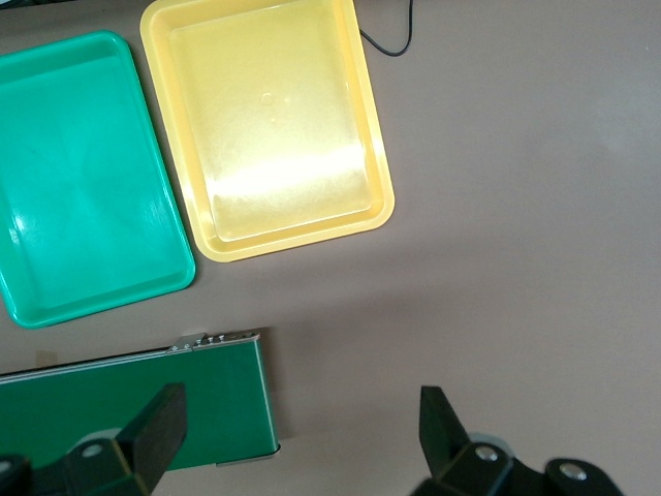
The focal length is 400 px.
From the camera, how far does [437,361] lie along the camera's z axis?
57.3 centimetres

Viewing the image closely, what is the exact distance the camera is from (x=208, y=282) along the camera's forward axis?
0.549 m

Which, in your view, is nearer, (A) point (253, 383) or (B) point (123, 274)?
(A) point (253, 383)

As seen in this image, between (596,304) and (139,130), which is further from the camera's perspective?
(596,304)

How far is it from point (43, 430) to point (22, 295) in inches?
7.01

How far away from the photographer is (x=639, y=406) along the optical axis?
1.946ft

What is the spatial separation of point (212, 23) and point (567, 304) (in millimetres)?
622

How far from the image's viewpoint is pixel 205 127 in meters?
0.528

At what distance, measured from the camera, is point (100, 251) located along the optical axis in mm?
538

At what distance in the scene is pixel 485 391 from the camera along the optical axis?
22.86 inches

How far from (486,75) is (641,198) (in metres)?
0.283

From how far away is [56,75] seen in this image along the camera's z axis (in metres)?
0.514

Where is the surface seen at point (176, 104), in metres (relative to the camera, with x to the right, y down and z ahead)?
(-0.202, -0.186, 0.510)

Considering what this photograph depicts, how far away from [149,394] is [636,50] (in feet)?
2.572

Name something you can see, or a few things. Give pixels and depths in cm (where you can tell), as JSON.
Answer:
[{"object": "green tray", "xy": [83, 176], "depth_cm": 52.8}, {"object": "yellow tray", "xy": [268, 123], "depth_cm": 53.0}, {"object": "dark-green conveyor belt", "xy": [134, 409]}]

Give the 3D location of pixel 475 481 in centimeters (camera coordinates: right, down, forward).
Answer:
(3.4, 5.5, 9.4)

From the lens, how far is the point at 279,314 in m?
0.557

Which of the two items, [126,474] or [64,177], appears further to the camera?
[64,177]
